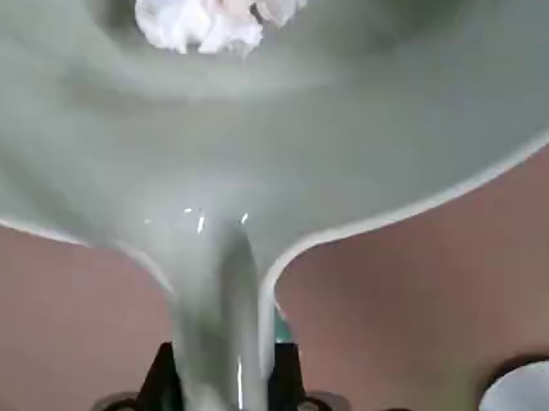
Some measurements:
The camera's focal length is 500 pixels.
What's the range from the camera to the point at [302, 275]? -> 567 mm or so.
Say which is nearer to the lens: the point at [523, 246] or the point at [259, 110]. -> The point at [259, 110] is in front.
Which is at less depth: the point at [331, 55] or the point at [117, 259]? -> The point at [331, 55] sits closer.
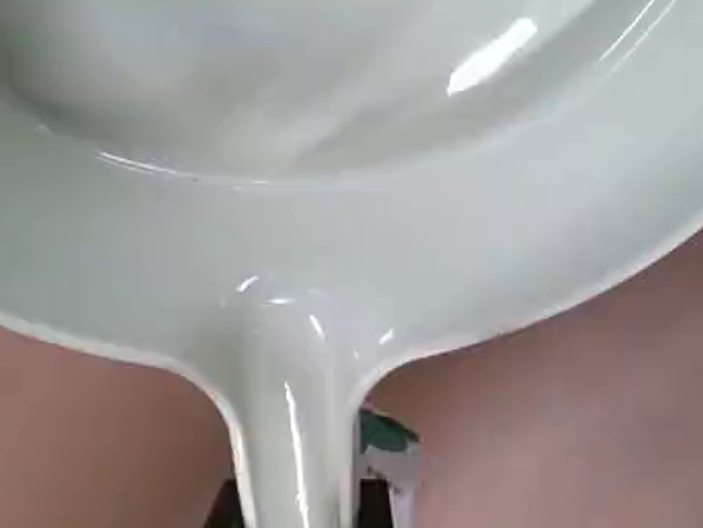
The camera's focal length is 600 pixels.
What's the range from the camera to the point at [345, 488]? -> 133 mm or so.
Say which is nearer to the lens: the point at [202, 287] or the point at [137, 461]. -> The point at [202, 287] is in front.
Which is at less depth: the point at [100, 317] or the point at [222, 113]? -> The point at [100, 317] sits closer.
